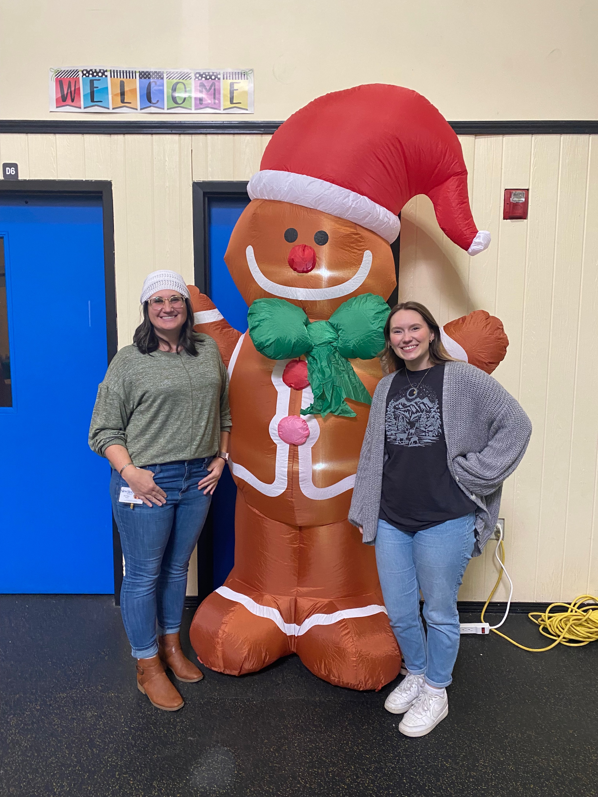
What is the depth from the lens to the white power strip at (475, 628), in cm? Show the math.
Opposite edges: (460, 628), (490, 628)
Physical span parallel to the image plane: about 13.1 cm
Apparent span = 490 - 460 = 30 px
Focal length: about 500 px
Distance from the camera = focal length * physical span / apparent span = 500 * 13.1 / 30 = 218.3 cm
